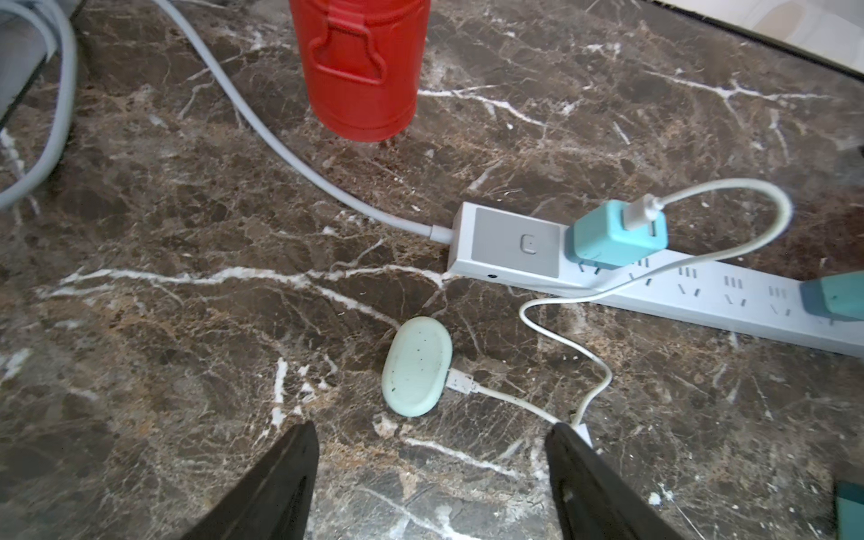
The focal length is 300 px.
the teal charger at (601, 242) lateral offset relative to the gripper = Right: 0.106 m.
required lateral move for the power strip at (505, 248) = Right.
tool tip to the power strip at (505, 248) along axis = 0.133 m.
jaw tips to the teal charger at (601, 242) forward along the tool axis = 0.110 m.
